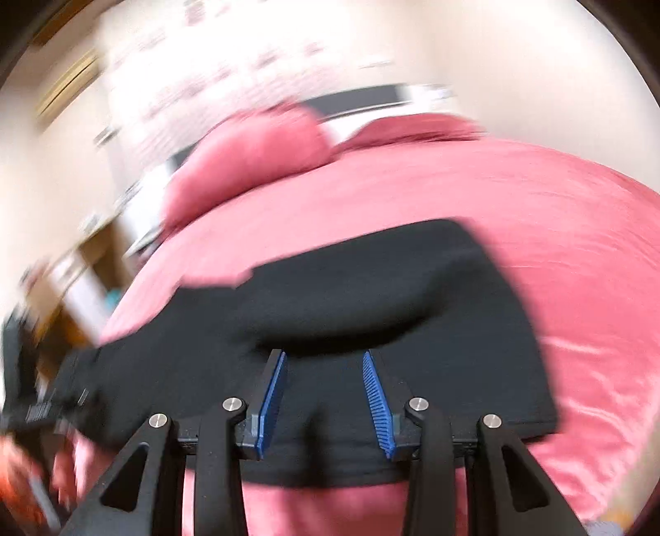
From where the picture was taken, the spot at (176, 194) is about 92.3cm away.
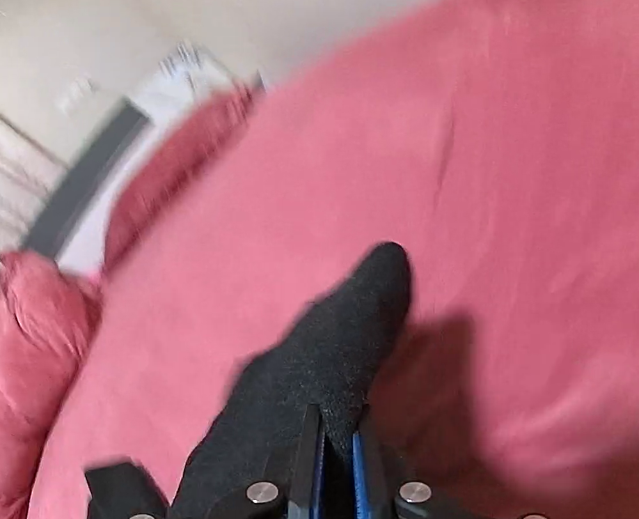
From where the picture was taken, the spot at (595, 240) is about 18.9cm away.
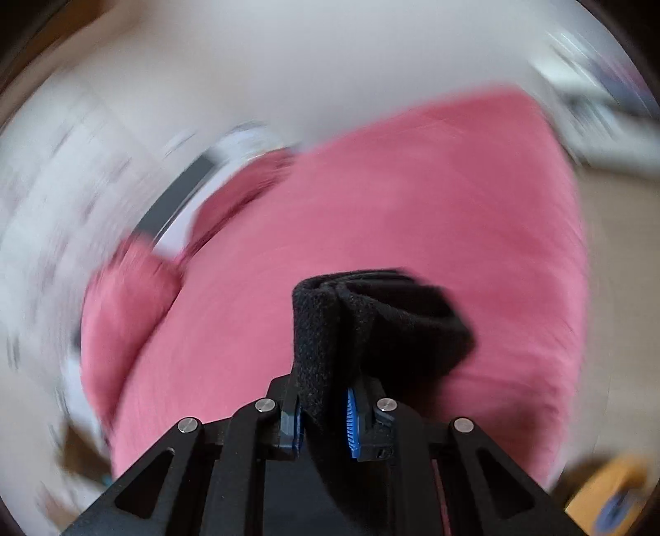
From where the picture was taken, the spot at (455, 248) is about 32.5cm away.
